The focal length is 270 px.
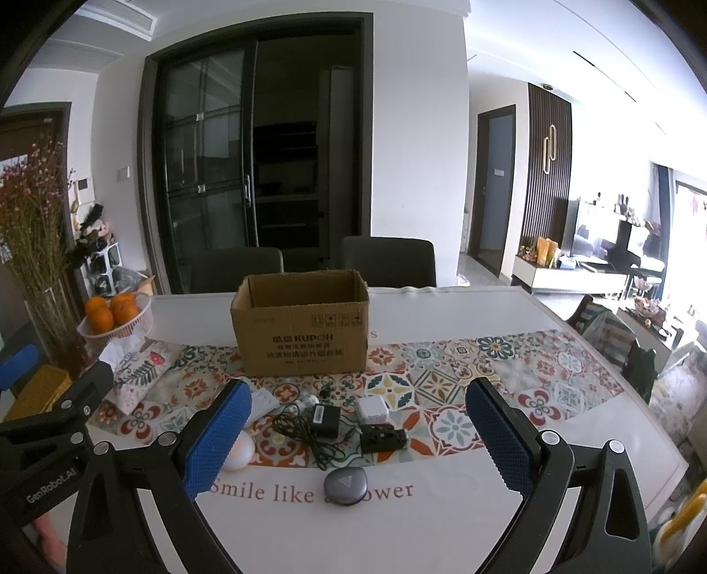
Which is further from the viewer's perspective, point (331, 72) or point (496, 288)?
point (331, 72)

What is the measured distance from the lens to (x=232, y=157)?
1.394 meters

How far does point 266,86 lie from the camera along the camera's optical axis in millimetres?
1282

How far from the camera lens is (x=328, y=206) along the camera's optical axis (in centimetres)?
172.1

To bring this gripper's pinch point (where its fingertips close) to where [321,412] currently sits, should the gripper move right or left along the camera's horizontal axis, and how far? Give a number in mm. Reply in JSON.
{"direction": "left", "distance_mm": 54}

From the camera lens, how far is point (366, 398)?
0.408 m

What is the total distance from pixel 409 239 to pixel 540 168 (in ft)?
7.584

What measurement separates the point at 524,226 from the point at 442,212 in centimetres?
149.7

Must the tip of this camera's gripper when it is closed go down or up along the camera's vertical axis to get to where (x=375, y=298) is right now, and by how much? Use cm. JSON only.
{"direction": "up", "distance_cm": 5.4}

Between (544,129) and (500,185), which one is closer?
(544,129)

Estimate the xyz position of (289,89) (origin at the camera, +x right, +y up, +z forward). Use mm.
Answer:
(-446, 1398, 1323)

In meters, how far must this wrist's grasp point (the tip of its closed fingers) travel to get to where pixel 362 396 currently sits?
0.344

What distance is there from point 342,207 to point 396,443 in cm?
161.8

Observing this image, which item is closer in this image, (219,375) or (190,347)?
(219,375)

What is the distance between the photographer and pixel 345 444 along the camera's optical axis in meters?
0.361

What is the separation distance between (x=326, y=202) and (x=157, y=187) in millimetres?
1231

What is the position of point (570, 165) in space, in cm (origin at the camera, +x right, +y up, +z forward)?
(235.4, 153.5, 203.1)

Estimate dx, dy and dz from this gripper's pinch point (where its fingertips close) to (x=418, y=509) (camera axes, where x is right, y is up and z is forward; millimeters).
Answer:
(75, -221, 134)

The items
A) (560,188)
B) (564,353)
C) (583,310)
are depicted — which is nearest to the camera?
(564,353)

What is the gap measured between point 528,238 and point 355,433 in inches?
114.21

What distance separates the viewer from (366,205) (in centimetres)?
150.9

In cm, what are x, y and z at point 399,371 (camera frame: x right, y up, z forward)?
(8.0, -12.9, 50.9)

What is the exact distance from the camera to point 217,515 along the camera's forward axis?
0.767 feet

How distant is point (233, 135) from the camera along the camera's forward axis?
1327 mm

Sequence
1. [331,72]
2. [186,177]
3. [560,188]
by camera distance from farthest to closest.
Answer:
[560,188] > [186,177] > [331,72]

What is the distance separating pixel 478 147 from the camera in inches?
117.86

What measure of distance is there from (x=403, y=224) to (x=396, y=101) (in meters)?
0.768
